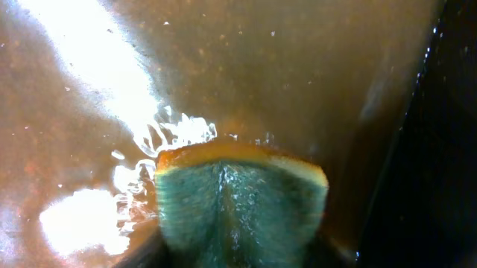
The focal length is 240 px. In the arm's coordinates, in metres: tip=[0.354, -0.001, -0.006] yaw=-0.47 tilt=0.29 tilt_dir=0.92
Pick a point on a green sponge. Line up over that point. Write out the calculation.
Green sponge: at (238, 209)
Spot straight below the gripper: (236, 220)
Error right in the image ≈ 0.001 m
Error up in the image ≈ 0.006 m
Image right, in the arm's axes = (cos(yaw), sin(yaw)) = (cos(-0.47), sin(-0.47)) = (0.892, -0.453)
Image up, in the arm's axes = (-sin(yaw), cos(yaw)) = (0.453, 0.892)
Move = error right × image right + error up × image up = 0.001 × (0.892, -0.453) + 0.006 × (0.453, 0.892) = (0.004, 0.005) m
Target = tip + move = (0.354, -0.001) + (0.004, 0.005) = (0.358, 0.004) m
Distance to move = √(0.004² + 0.005²) = 0.006 m
Already lined up (within 0.02 m)? 0.006 < 0.02, so yes
